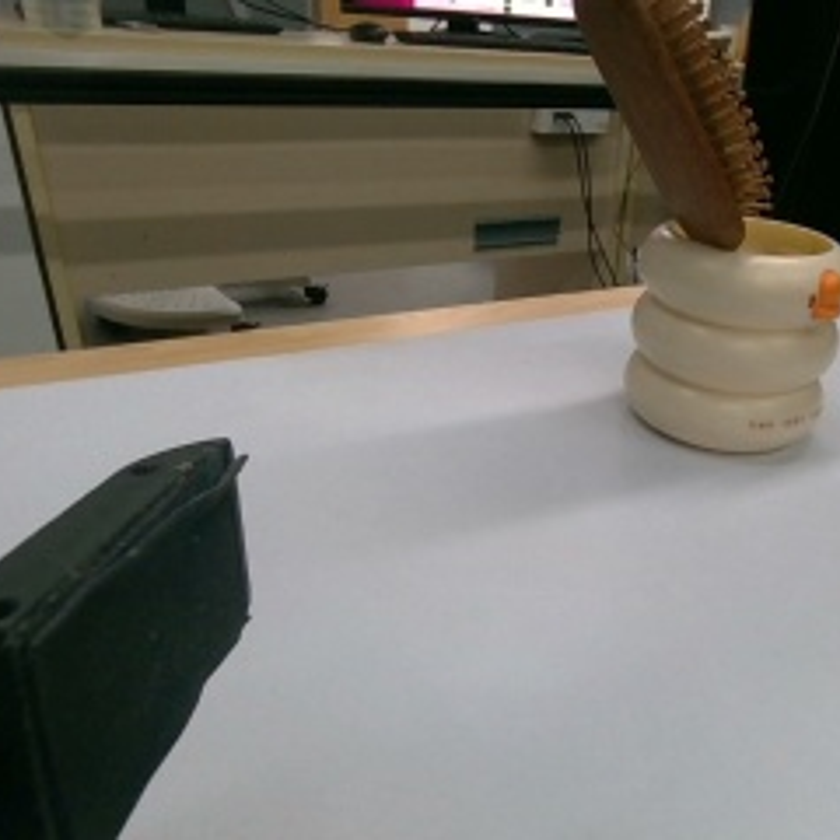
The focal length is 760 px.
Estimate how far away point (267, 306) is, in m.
2.13
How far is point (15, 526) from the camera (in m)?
0.28
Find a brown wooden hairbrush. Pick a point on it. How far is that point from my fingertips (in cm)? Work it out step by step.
Where the fingertips would meet: pixel (592, 463), depth ≈ 11.2 cm
Brown wooden hairbrush: pixel (663, 68), depth ≈ 28.6 cm
Ahead = object depth - fingertip depth = 28.6 - 11.2 = 17.4 cm
Right of the fingertips ≈ 4.3 cm
Down from the fingertips ≈ -14.0 cm
Straight-line distance = √(ahead² + right² + down²) = √(17.4² + 4.3² + (-14.0)²) = 22.7 cm
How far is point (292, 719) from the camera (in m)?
0.21
